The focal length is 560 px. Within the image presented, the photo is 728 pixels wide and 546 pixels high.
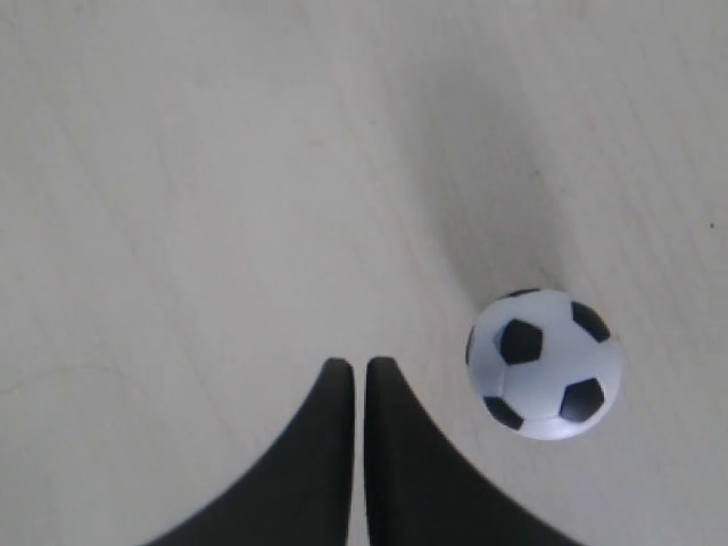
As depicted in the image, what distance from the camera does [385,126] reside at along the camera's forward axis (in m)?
0.151

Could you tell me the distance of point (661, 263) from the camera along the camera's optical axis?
0.453ft

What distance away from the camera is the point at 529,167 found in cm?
14.3

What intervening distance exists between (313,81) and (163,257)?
7.1cm

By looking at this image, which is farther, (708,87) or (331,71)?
(331,71)

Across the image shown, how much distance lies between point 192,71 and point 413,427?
0.404 feet

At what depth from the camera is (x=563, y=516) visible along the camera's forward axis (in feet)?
0.501

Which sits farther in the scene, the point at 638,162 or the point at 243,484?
the point at 638,162

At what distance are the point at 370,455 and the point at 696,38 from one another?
0.391ft

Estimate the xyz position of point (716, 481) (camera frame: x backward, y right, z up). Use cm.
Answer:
(-14.2, 8.9, -5.8)

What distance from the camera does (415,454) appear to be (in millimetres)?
80

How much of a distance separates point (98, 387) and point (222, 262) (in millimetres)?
64

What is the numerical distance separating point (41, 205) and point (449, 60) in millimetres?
136

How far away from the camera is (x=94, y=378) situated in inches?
7.37

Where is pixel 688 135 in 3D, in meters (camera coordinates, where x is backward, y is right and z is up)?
(-0.133, 0.077, 0.027)

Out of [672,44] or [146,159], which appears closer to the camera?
[672,44]

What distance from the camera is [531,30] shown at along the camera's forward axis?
0.139 m

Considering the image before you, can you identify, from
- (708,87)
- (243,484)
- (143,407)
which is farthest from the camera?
(143,407)

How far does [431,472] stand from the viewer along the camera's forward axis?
0.075 metres

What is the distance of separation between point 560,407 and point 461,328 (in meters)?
0.040

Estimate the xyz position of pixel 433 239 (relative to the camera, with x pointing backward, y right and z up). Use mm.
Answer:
(-152, 20, 3)

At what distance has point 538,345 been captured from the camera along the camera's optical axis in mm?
118

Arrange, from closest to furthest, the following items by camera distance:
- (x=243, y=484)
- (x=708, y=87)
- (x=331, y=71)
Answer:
(x=243, y=484), (x=708, y=87), (x=331, y=71)
